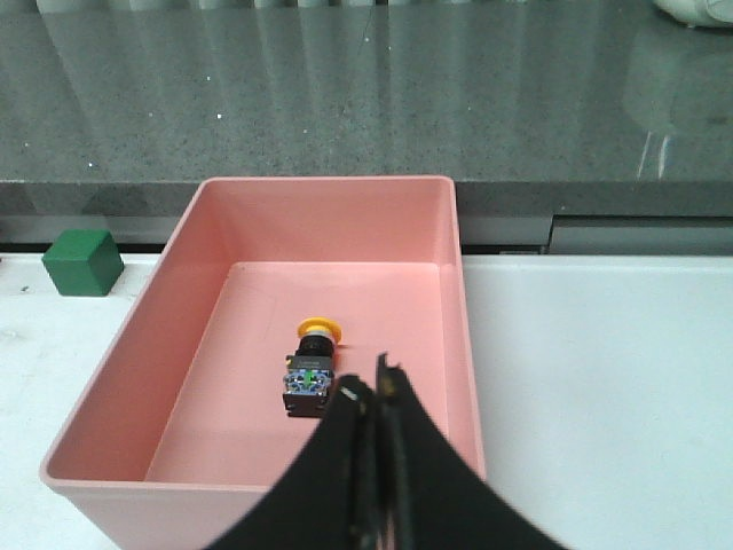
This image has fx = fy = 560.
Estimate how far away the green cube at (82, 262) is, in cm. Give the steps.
Real span ≈ 6.6 cm
Opposite edges: (81, 294), (84, 229)
Span in the image = √((84 − 81)² + (294 − 229)²) = 65 px
Distance = focal length × real span / span in the image = 560 × 6.6 / 65 = 56.9 cm
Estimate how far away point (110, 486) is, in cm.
29.8
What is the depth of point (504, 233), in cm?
59.2
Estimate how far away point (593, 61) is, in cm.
75.8
